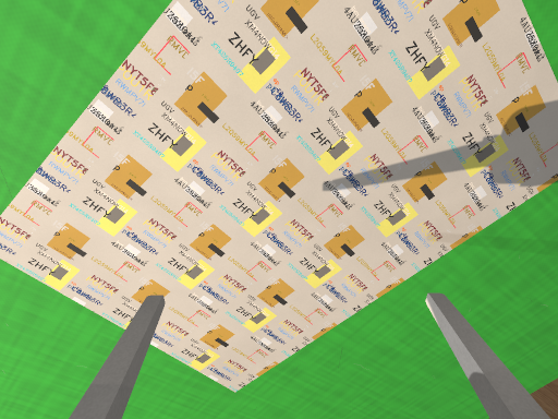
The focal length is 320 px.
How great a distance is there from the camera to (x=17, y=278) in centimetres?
20.1

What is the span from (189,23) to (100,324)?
0.662ft

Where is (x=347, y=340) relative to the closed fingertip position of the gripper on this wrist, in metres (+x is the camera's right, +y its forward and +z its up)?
(0.046, 0.121, -0.067)

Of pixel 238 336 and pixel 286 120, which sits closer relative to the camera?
pixel 286 120

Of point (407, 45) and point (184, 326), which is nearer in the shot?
point (407, 45)

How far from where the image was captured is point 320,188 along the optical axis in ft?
0.602

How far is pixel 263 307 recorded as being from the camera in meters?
0.224

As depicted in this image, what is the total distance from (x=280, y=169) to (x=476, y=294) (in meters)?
0.174

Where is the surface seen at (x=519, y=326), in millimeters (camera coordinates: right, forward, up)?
(189, 250, -92)

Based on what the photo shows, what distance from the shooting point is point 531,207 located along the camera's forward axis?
19.9 centimetres

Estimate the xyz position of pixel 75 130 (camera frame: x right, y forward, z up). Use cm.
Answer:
(-10.3, 16.0, 4.0)

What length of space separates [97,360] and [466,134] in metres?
0.293

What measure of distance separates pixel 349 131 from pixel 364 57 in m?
0.036

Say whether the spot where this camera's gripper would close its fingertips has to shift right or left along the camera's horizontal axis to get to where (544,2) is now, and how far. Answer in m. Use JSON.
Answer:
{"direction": "right", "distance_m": 0.115}

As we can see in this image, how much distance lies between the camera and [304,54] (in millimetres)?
150

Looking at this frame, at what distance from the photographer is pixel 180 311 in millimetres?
222

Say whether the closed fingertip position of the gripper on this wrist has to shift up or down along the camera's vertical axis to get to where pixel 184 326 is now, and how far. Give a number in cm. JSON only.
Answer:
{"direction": "down", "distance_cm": 4.9}

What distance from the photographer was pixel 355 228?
19.8 centimetres

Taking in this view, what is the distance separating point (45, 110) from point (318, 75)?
13.5cm

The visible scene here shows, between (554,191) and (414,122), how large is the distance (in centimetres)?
10.5

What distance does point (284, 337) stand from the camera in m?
0.240

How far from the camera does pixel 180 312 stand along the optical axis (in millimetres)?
222

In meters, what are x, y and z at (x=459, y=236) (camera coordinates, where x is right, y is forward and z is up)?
(0.117, 0.205, -0.017)

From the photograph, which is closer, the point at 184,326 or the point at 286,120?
the point at 286,120

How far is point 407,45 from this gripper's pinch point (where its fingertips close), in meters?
0.128
